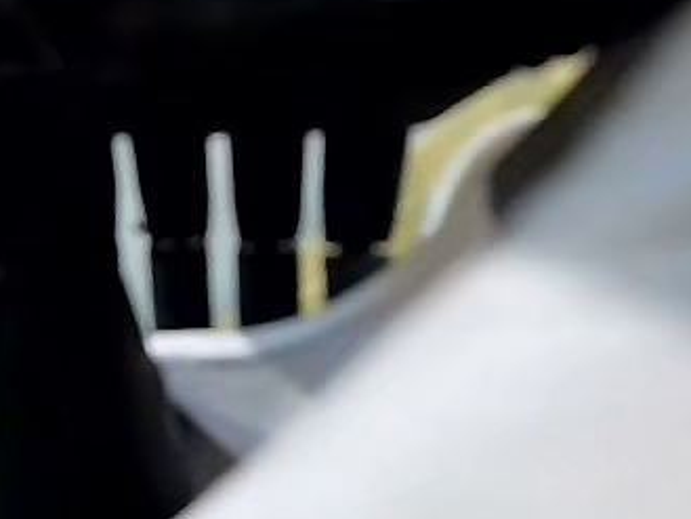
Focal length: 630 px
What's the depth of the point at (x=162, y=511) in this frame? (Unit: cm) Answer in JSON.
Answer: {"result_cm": 7.6}
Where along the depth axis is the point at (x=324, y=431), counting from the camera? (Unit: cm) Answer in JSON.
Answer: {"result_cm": 6.1}
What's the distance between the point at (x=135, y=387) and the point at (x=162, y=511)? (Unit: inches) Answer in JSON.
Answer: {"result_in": 0.7}
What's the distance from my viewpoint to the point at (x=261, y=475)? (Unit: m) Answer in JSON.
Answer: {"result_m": 0.061}
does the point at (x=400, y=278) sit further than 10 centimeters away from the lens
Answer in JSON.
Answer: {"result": false}
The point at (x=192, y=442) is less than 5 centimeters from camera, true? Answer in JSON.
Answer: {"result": false}
